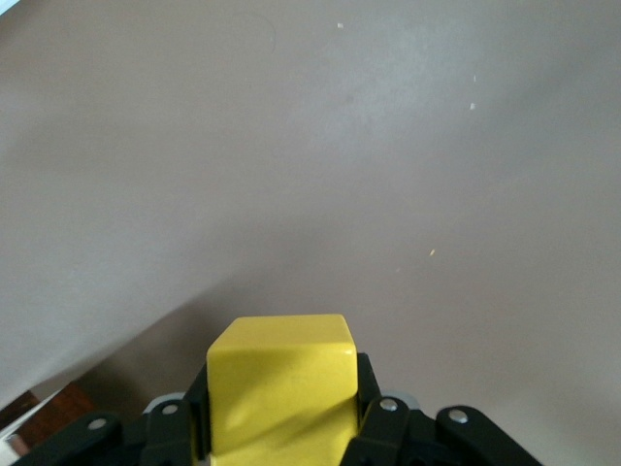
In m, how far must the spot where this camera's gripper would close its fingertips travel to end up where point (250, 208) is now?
0.29

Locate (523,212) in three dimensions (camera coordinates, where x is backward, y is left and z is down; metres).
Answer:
(-0.441, -0.249, -0.026)

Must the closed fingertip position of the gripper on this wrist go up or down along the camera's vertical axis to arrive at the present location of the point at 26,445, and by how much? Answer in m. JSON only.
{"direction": "down", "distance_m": 0.100}

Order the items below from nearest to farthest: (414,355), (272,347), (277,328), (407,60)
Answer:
(272,347), (277,328), (407,60), (414,355)

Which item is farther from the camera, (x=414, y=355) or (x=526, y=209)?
(x=414, y=355)

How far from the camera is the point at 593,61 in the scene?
41.4 centimetres

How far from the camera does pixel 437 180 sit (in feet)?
1.43

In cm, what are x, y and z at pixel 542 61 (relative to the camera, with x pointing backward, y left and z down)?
(-41.4, -25.6, -19.3)

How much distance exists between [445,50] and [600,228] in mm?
279

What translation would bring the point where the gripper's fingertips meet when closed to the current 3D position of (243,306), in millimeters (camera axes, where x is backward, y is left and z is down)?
(-293, 74, 27)

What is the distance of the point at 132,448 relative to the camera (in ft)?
0.35

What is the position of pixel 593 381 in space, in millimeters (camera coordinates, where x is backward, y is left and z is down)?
(-476, -359, 188)

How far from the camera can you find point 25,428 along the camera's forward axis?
0.29 metres

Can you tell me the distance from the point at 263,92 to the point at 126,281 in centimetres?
27.5

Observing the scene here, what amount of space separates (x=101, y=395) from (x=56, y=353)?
2.99 inches

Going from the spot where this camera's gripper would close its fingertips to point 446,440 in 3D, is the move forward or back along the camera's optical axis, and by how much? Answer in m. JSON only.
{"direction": "back", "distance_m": 0.061}

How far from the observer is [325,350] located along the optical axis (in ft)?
0.42

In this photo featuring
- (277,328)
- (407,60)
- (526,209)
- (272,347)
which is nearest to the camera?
(272,347)

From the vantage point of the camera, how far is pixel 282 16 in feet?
1.33

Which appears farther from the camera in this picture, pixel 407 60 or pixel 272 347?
pixel 407 60

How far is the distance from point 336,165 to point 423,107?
117 millimetres

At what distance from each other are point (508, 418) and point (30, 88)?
0.70m

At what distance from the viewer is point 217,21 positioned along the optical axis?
1.329 ft

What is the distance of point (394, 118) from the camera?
42.3cm

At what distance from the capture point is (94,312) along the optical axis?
0.46m

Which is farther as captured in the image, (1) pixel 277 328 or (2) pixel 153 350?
(2) pixel 153 350

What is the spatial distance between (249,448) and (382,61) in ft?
1.32
